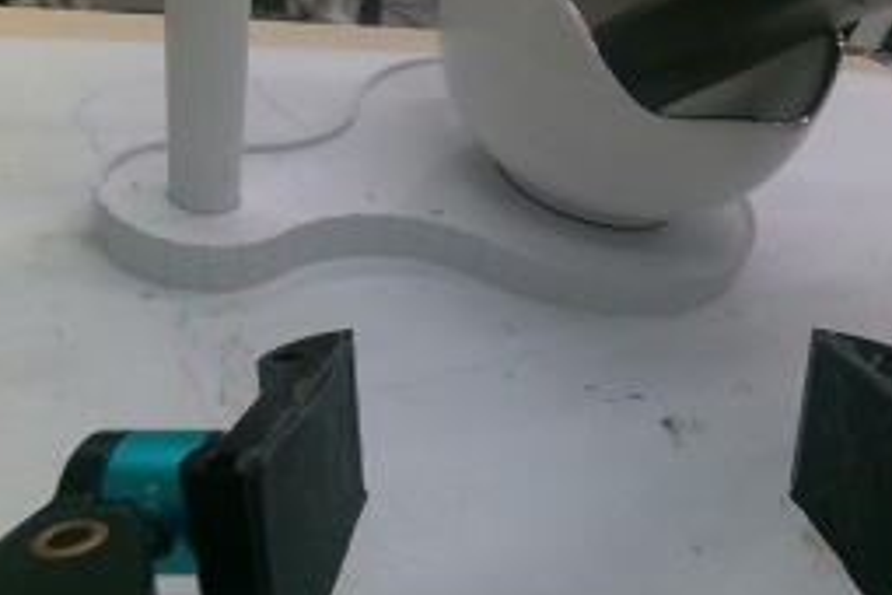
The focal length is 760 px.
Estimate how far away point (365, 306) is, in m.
0.230
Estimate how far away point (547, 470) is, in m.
0.203
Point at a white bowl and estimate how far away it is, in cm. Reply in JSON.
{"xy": [624, 166], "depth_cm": 23.6}
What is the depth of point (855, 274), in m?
0.342
